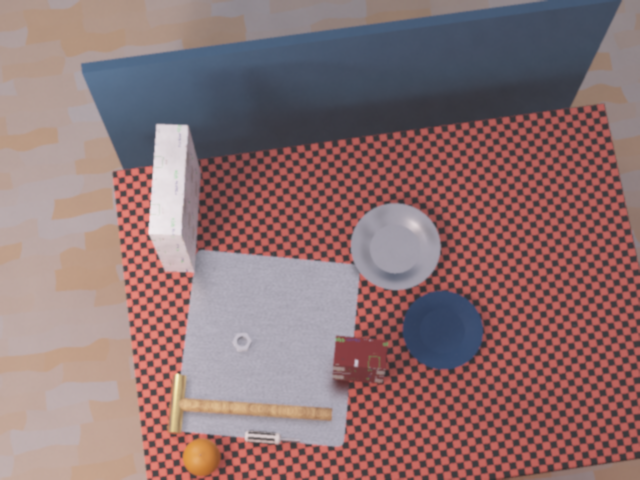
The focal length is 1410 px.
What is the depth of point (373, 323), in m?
2.733
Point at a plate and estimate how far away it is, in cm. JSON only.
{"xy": [442, 330], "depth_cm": 272.5}
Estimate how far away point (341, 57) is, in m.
2.725
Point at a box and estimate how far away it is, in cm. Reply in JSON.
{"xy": [359, 359], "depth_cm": 255.0}
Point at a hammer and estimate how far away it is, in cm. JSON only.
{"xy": [233, 407], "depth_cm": 266.3}
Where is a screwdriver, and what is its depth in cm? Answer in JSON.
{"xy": [266, 437], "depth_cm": 265.2}
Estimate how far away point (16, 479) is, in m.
3.267
